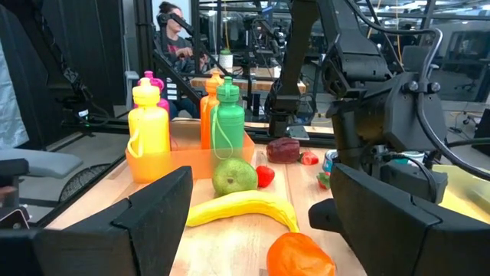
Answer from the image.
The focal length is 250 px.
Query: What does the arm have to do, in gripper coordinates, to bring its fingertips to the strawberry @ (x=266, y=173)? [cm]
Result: 3.2 right; 18.6 down; 33.7 forward
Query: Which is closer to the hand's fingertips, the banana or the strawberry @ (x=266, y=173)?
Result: banana
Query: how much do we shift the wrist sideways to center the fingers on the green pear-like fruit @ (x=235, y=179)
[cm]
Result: 2.6 left
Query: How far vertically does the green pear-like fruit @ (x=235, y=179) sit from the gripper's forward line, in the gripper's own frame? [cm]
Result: 16.1 down
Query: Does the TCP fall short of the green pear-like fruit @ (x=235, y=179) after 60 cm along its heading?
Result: Nope
